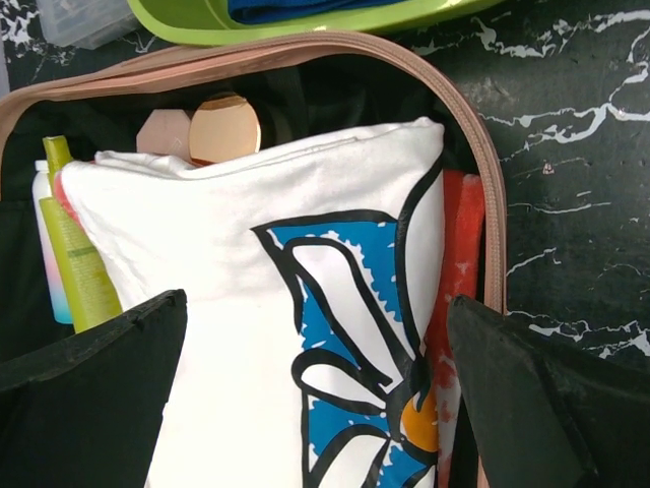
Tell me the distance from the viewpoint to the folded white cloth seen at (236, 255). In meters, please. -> 0.222 meters
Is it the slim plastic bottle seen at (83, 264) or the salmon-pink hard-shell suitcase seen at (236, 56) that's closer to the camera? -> The salmon-pink hard-shell suitcase
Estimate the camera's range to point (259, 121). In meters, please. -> 0.251 meters
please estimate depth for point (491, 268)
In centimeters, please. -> 17.8 centimeters
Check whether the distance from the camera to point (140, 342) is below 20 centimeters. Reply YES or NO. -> YES
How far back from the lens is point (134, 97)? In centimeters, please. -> 29.1 centimeters
